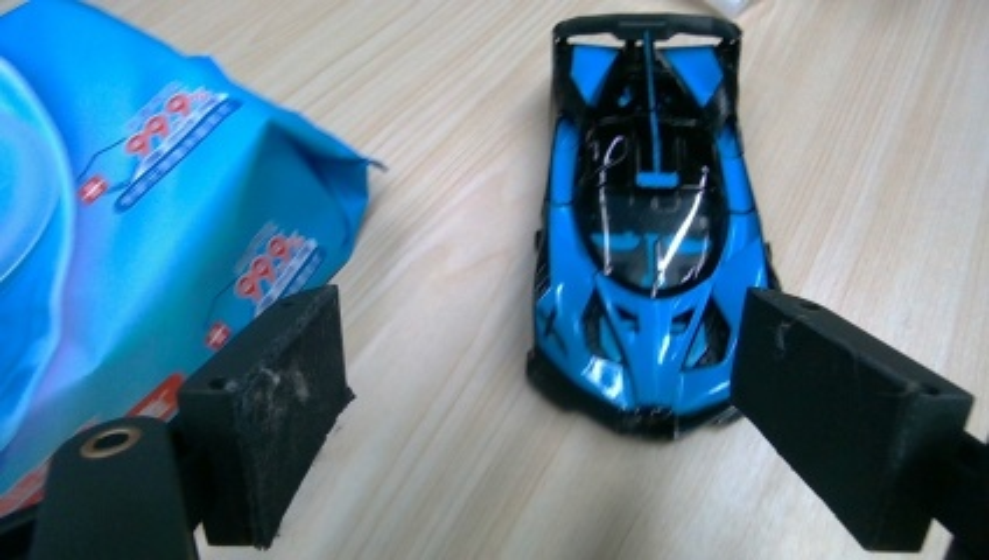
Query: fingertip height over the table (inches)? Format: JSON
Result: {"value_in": 1.7}
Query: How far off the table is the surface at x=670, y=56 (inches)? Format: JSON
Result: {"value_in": 1.1}
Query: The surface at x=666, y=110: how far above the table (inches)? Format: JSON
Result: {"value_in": 1.1}
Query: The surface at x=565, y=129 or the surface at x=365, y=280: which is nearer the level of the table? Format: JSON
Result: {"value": "surface at x=365, y=280"}
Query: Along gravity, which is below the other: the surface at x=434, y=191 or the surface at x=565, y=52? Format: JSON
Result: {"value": "surface at x=434, y=191"}
